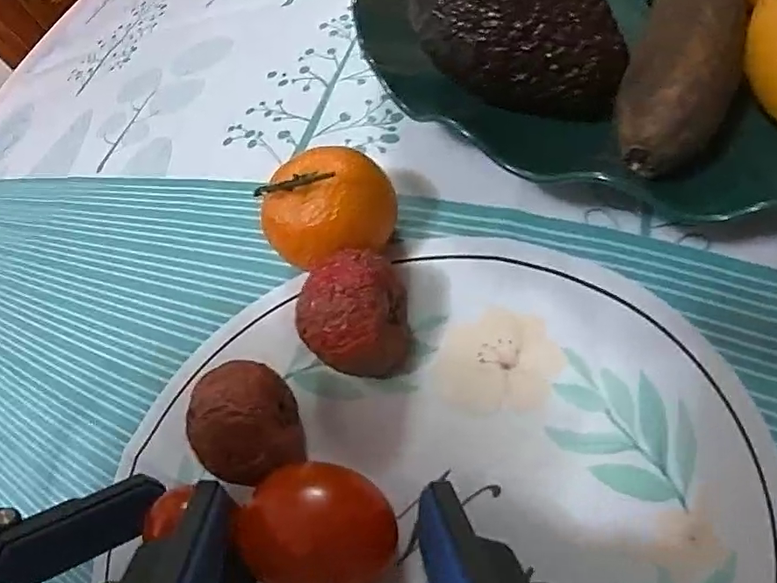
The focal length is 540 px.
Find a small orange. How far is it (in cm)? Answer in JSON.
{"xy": [347, 208], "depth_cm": 13.9}
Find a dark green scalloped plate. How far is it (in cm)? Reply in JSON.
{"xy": [757, 169], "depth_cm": 11.3}
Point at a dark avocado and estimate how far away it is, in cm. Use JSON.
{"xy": [507, 14], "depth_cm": 12.1}
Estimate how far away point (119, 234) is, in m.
0.224
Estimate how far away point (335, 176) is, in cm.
13.9
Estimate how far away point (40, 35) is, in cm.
98.9
